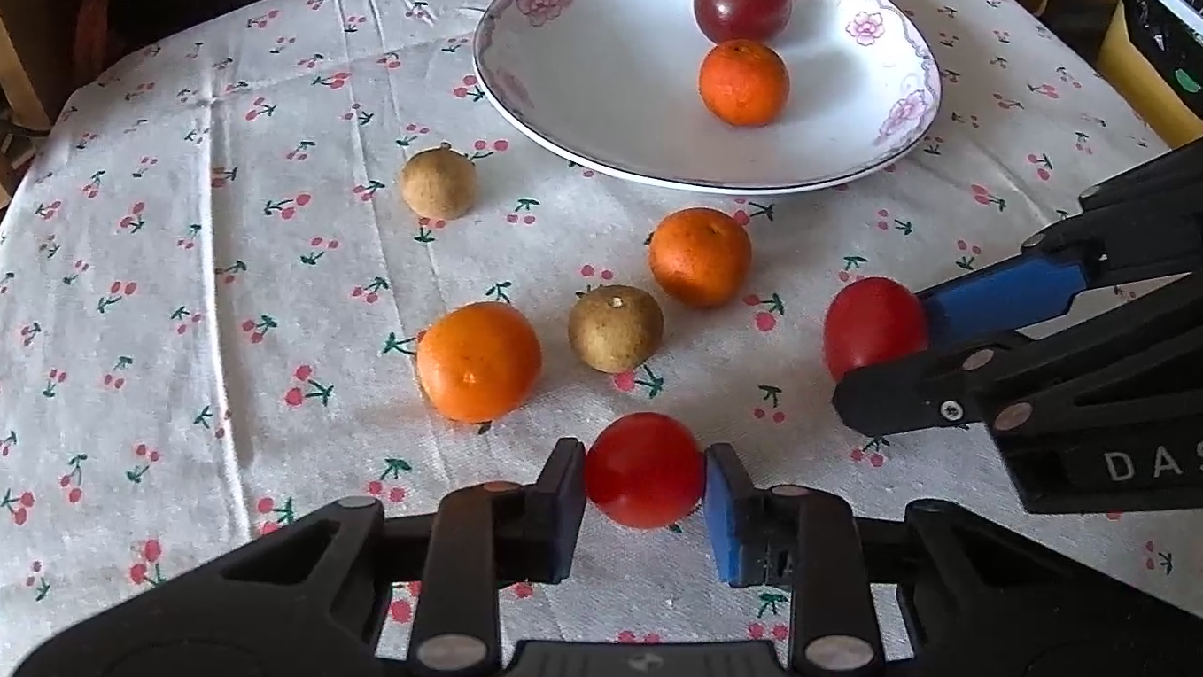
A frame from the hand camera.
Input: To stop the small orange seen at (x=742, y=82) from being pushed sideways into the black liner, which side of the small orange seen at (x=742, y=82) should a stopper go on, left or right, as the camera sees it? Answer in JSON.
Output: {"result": "right"}
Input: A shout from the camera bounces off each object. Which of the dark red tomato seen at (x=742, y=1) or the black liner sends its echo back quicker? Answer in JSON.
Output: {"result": "the dark red tomato"}
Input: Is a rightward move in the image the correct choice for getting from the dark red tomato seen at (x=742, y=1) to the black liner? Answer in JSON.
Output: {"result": "yes"}
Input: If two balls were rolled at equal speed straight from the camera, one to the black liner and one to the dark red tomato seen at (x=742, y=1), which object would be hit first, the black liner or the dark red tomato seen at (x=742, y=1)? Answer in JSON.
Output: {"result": "the dark red tomato"}
